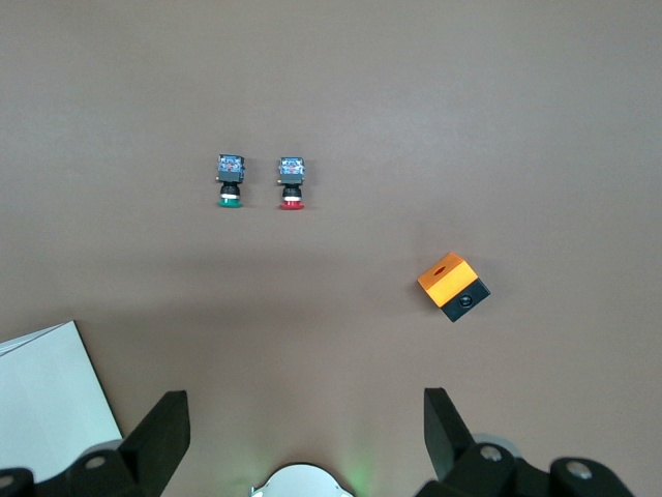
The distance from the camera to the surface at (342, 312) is 67.2 centimetres.
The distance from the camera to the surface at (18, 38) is 60.9 centimetres.
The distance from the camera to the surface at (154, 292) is 67.2 centimetres.
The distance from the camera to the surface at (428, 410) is 14.2 centimetres.
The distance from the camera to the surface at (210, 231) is 65.3 centimetres.
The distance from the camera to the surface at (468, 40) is 59.4 centimetres.
